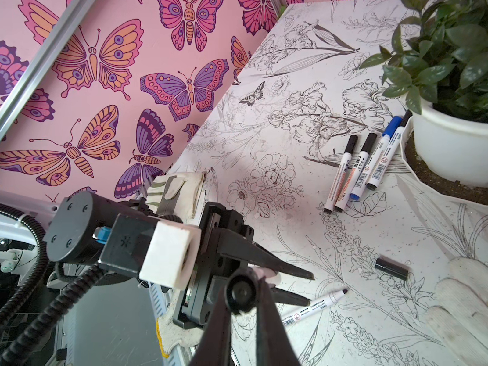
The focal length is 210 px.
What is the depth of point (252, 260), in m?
0.170
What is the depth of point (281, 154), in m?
0.451
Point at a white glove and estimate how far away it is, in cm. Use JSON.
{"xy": [486, 322], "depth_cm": 20.6}
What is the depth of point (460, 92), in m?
0.177
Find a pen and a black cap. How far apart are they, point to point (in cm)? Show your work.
Pen: at (357, 191), depth ≈ 32.0 cm
Black cap: at (372, 136), depth ≈ 34.1 cm
Gap across the image ≈ 9.1 cm
Depth gap = 34.1 − 32.0 = 2.1 cm
Total distance = √(gap across the image² + depth gap²) = √(9.1² + 2.1²) = 9.3 cm
